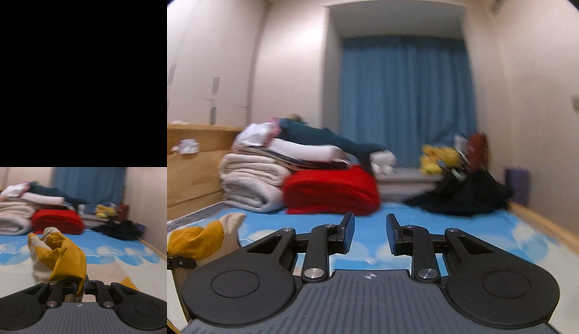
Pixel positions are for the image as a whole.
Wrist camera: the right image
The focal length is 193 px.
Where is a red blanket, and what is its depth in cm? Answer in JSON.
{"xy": [331, 189], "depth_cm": 104.4}
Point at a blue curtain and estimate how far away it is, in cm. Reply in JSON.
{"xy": [406, 98], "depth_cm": 210.6}
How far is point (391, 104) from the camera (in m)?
2.14
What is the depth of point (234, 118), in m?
1.42
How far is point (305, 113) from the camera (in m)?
1.57
